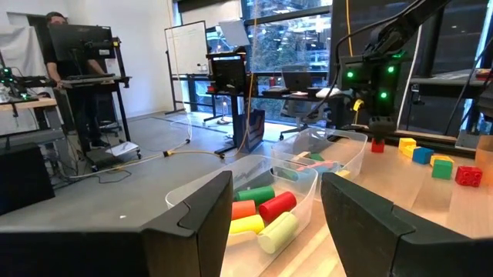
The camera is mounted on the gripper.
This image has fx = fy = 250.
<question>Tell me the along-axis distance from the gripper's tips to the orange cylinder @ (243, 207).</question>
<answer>22.5 centimetres</answer>
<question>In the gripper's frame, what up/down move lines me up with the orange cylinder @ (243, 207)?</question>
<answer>16.8 centimetres down</answer>
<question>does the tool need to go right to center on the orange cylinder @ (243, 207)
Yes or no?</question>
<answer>No</answer>
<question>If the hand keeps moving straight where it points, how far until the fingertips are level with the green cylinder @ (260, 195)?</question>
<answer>25.9 centimetres</answer>
